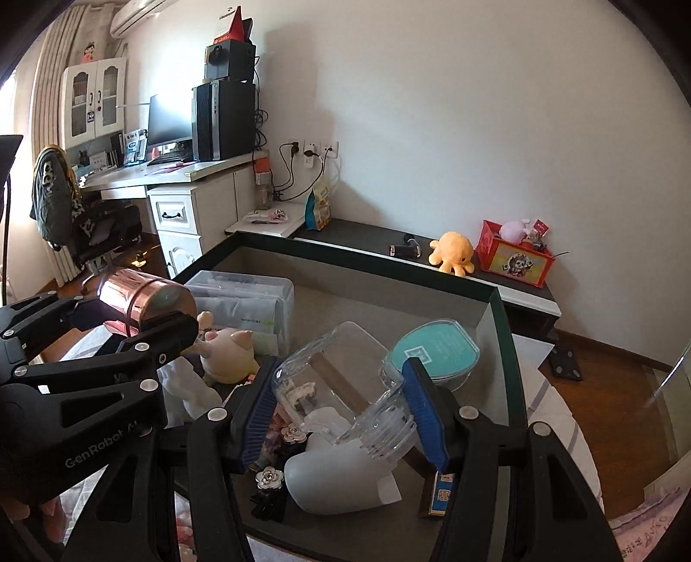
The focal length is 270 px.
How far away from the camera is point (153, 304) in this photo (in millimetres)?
127

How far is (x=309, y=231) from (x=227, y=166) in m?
0.47

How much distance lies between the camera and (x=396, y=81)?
2.766 feet

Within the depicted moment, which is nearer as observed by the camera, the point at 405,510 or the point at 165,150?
the point at 405,510

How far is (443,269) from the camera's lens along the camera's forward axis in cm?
95.1

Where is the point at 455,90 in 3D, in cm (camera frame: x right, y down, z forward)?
(48.3, -86.6, 79.2)

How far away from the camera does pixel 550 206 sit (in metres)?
0.91

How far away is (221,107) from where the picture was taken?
799 mm

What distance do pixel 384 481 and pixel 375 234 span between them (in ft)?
3.71

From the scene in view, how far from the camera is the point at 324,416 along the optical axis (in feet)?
0.31

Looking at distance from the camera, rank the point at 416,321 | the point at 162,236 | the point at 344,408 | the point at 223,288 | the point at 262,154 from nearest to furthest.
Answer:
the point at 344,408, the point at 223,288, the point at 416,321, the point at 162,236, the point at 262,154

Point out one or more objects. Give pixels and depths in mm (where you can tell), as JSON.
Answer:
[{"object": "copper tin", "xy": [143, 303], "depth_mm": 121}, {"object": "box floor", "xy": [346, 303], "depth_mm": 271}, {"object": "clear jar", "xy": [341, 389]}]

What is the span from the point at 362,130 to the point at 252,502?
4.104ft

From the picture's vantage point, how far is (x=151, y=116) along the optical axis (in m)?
1.02

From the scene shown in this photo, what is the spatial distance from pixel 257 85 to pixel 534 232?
1.50 metres

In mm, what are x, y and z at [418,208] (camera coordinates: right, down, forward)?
(359, -405, 1143)

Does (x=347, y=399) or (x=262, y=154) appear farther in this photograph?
(x=262, y=154)

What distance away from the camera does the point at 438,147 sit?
3.161 feet
